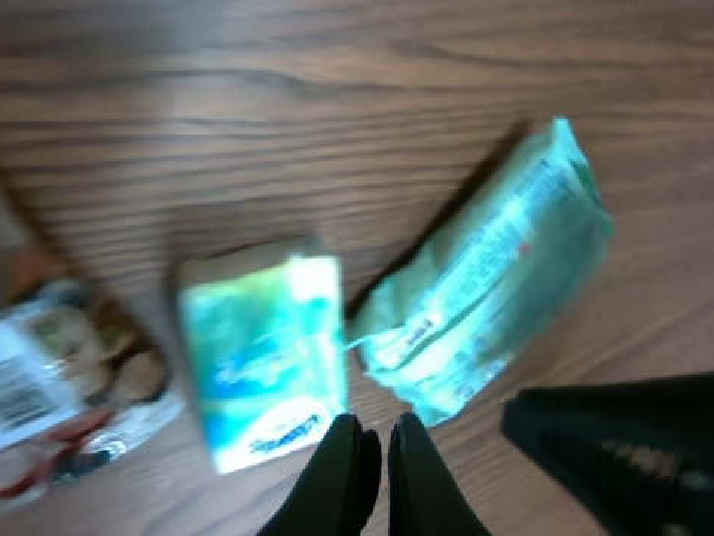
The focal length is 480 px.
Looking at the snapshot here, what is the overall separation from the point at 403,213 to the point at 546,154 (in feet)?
0.19

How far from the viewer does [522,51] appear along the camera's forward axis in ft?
0.63

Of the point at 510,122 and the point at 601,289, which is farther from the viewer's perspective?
the point at 601,289

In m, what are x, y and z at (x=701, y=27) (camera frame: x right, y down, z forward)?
(0.168, -0.117, 0.230)

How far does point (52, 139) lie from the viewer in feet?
0.46

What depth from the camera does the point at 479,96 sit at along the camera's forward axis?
0.628ft

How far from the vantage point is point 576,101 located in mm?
213

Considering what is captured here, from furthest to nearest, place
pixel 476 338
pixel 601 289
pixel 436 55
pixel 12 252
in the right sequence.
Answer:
pixel 601 289 → pixel 476 338 → pixel 436 55 → pixel 12 252

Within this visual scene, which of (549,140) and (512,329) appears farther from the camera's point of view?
(512,329)

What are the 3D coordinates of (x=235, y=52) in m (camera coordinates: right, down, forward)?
(-0.038, -0.067, 0.151)

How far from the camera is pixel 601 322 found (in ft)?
0.90

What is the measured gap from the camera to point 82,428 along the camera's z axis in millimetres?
148

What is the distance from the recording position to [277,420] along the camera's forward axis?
0.558 feet

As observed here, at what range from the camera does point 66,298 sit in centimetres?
13.3

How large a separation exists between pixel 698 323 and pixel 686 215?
0.295 ft

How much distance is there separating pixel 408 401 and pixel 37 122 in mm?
174

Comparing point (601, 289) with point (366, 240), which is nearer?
point (366, 240)

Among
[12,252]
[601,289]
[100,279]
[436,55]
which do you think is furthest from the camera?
[601,289]

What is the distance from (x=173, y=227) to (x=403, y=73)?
98mm

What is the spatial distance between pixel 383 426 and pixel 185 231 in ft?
0.43

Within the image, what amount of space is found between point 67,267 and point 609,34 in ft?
0.76

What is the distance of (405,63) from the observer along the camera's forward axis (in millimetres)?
174

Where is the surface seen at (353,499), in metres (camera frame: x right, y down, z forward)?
(0.000, 0.031, 0.065)
